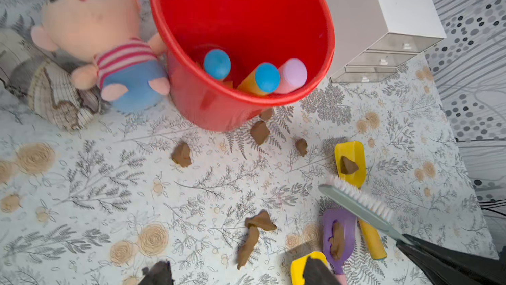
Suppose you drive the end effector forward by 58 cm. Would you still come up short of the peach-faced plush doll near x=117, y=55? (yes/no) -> No.
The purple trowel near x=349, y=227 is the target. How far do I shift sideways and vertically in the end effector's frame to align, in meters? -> It's 0.206 m right and 0.229 m down.
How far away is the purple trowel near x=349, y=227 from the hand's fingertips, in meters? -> The gap is 0.389 m.
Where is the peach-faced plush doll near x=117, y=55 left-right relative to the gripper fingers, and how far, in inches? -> Best guess: 5.8 in left.
